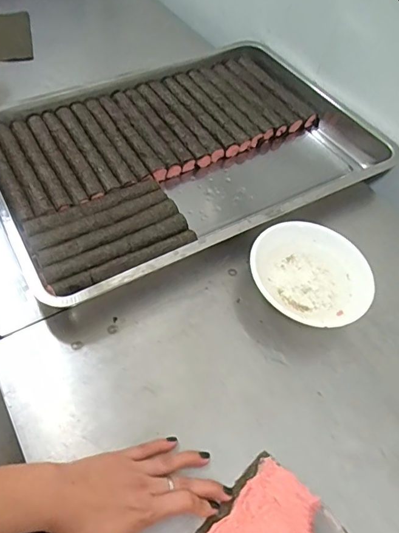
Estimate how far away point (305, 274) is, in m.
0.521
